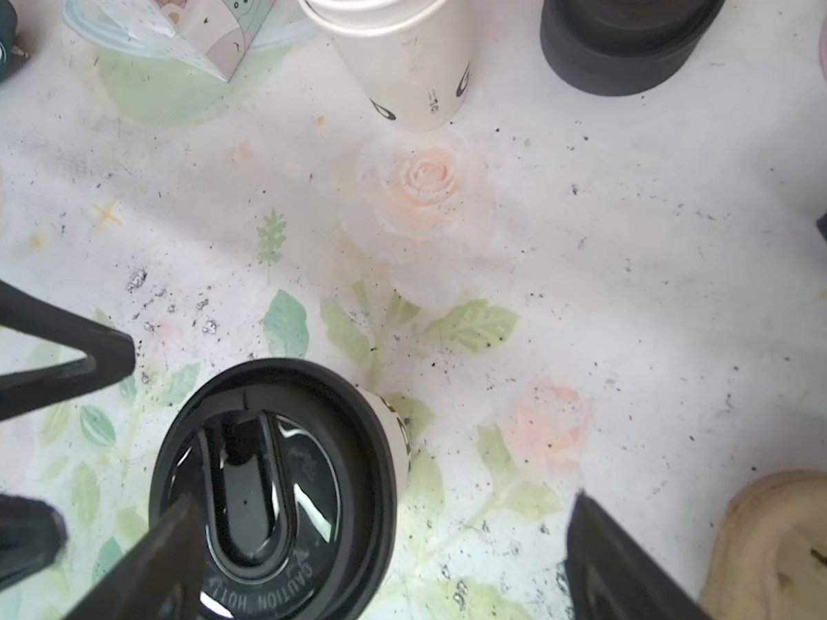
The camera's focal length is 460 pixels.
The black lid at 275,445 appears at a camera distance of 15.8 cm.
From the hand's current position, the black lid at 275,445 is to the left.
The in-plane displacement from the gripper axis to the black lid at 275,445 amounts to 3.8 cm left and 3.7 cm down.
